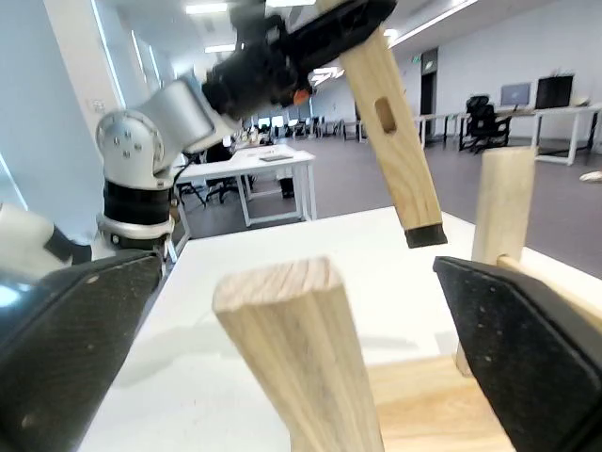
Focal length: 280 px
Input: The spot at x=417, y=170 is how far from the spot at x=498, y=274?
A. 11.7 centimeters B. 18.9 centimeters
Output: A
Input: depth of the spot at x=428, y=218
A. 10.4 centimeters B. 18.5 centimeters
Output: B
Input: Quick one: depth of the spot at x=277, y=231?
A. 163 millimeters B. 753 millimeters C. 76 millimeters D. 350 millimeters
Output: B
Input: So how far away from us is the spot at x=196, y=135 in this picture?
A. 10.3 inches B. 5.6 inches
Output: A
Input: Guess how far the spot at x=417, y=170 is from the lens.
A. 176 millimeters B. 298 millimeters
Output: A
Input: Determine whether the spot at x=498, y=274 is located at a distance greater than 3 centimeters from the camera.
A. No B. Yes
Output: B
